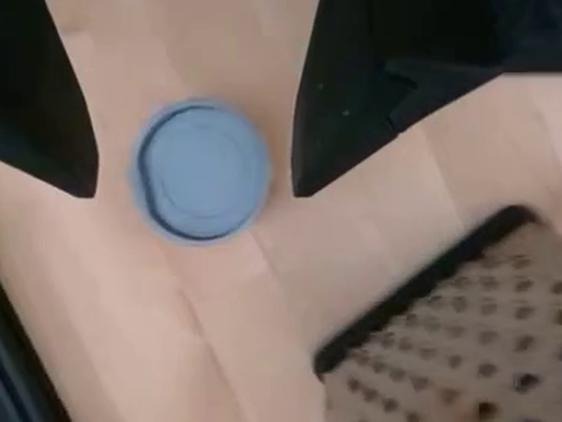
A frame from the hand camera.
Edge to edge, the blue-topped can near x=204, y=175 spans 0.06 meters.
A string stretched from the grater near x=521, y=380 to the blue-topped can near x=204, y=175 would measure 0.15 meters.
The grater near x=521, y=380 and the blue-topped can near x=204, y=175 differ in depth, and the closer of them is the grater.
